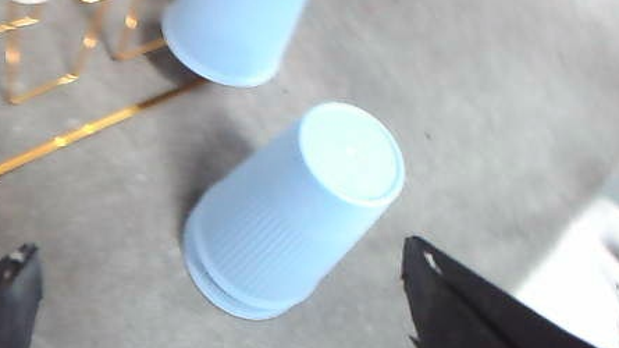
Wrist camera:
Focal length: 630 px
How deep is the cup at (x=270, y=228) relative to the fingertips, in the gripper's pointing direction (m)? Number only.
0.165
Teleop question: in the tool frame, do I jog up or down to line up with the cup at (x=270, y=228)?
down
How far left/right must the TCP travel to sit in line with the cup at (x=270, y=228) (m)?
right: 0.022
